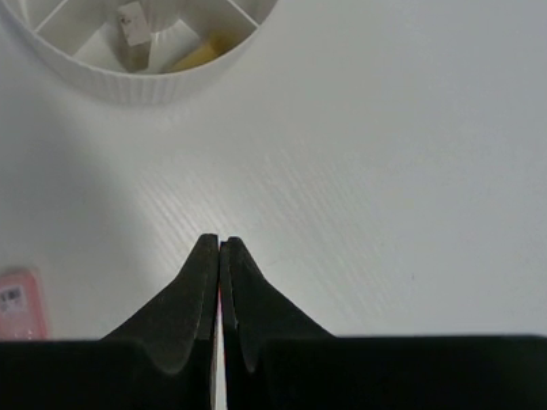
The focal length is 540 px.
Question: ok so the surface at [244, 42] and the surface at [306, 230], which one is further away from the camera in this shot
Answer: surface at [306, 230]

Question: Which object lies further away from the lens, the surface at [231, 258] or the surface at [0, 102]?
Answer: surface at [0, 102]

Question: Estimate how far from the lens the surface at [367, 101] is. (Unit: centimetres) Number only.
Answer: 36.1

